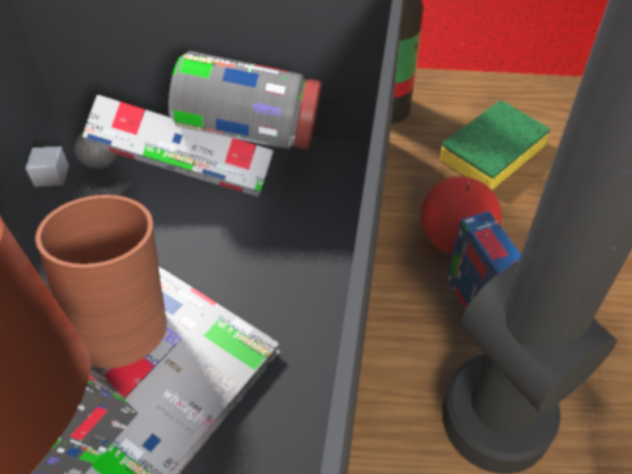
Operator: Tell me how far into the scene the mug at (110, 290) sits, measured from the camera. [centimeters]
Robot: 48.5 cm
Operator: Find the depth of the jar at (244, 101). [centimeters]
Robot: 60.0 cm
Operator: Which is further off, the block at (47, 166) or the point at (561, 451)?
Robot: The block at (47, 166)
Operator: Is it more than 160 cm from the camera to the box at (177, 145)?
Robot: No
